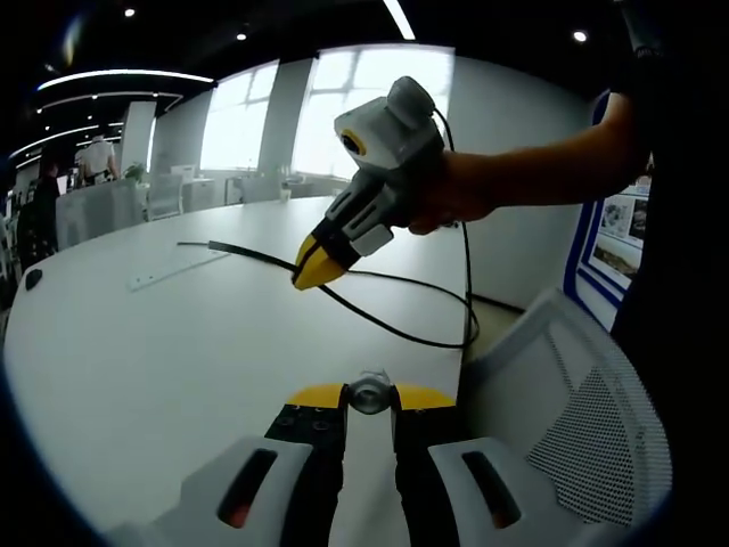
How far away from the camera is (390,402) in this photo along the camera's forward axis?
0.361 ft

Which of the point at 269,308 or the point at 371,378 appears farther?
the point at 269,308

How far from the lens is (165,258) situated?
453mm

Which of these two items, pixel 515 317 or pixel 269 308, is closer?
pixel 269 308

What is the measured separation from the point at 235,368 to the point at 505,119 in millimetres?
2719

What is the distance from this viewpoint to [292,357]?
0.291m

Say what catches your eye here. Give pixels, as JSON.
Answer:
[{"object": "small pale-grey cable gland", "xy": [368, 393]}]

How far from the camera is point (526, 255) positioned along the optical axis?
6.915 feet

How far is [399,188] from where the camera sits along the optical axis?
7.17 inches

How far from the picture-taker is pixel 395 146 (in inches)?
6.09

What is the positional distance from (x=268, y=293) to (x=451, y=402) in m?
0.402

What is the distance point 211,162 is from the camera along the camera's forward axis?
352.1 cm

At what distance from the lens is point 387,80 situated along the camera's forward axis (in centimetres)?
211.3

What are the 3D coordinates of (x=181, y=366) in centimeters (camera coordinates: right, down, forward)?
(-23.2, 11.1, 21.7)

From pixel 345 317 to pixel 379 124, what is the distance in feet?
1.022

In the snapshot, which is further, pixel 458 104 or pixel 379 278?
pixel 458 104

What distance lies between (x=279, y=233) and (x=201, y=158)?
186.54 inches

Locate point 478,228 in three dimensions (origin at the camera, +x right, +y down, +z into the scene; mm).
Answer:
(1119, -488, 2242)
